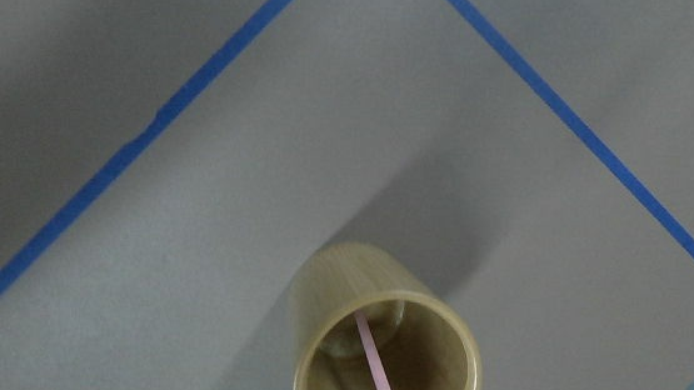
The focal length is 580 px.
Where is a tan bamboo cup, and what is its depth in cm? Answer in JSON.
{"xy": [404, 314], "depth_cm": 36.5}
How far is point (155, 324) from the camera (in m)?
0.348
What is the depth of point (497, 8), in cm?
38.2
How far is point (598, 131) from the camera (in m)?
0.404
